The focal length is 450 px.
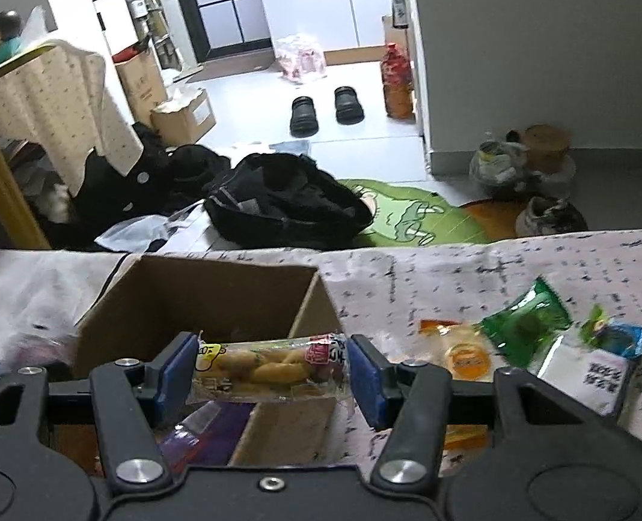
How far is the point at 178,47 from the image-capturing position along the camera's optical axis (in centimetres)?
279.0

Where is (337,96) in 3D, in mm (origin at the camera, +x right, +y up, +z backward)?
(77, 670, -1765)

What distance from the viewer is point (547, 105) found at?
114.7 centimetres

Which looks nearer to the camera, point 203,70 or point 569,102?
point 569,102

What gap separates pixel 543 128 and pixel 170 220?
110.7 cm

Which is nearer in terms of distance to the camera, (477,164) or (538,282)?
(538,282)

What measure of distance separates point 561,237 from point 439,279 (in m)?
0.137

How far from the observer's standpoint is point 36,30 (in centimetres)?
58.8

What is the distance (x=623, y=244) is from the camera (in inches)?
14.34

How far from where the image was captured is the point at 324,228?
103.5cm

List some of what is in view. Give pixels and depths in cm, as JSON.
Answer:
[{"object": "yellow snack pack", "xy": [270, 368], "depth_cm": 12.9}, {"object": "bedsheet", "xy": [621, 272], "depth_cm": 34.3}]

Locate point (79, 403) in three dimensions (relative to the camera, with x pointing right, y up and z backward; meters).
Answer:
(-0.050, -0.031, -0.082)

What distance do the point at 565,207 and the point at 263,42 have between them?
97.19 inches

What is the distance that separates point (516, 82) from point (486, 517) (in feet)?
4.323

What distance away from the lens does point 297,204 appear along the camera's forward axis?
1038 millimetres

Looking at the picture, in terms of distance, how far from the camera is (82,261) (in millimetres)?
496

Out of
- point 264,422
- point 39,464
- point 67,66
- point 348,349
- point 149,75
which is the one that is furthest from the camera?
point 149,75

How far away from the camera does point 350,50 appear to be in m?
2.259
